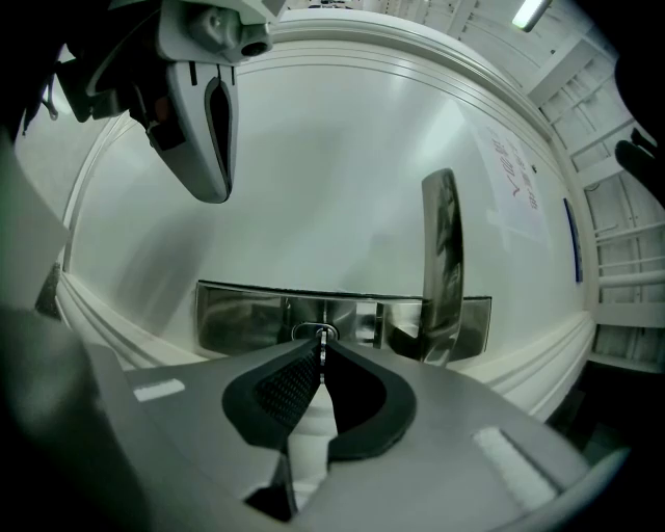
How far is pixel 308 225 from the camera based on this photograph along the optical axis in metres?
0.147

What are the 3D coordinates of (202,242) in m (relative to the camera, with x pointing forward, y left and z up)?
(0.141, 0.140, 0.022)

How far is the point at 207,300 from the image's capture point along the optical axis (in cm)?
13.0

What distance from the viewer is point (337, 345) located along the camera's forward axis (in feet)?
0.316

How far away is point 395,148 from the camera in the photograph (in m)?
0.161

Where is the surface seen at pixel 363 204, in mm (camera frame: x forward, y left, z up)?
(151, -32, 59)

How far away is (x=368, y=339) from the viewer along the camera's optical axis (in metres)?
0.125

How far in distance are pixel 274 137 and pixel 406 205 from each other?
179 millimetres

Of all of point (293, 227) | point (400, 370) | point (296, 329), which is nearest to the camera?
point (400, 370)

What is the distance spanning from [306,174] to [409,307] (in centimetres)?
16.9

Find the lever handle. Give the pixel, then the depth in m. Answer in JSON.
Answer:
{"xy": [442, 260], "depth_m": 0.078}

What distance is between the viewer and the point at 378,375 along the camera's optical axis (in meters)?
0.063

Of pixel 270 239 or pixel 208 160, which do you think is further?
pixel 270 239

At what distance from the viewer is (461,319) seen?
0.436 feet

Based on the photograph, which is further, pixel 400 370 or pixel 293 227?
pixel 293 227

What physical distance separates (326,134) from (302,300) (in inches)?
7.62

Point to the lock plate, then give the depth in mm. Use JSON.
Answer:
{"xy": [250, 317], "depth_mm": 129}

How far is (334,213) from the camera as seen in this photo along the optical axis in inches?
5.87

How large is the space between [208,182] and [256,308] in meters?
0.108

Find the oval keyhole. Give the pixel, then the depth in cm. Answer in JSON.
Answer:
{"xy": [312, 333], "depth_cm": 13.0}
